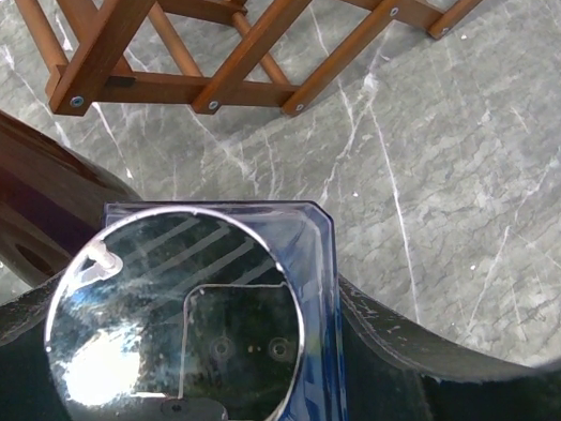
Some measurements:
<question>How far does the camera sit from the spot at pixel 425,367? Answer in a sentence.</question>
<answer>The z-distance from the camera to the spot at pixel 425,367 is 2.6 in.</answer>
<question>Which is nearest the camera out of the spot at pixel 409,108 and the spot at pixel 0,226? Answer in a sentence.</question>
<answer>Of the spot at pixel 409,108 and the spot at pixel 0,226, the one in front from the camera's view is the spot at pixel 0,226.</answer>
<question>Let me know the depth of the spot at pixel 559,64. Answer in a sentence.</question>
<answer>Looking through the camera, the spot at pixel 559,64 is about 17.5 in away.</answer>
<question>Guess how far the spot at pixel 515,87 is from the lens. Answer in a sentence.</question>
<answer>The camera sees the spot at pixel 515,87 at a depth of 17.1 in.</answer>
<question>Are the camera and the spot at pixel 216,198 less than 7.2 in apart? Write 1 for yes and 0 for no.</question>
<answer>0</answer>
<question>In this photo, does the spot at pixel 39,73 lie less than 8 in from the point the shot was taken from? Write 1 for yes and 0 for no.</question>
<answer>0</answer>
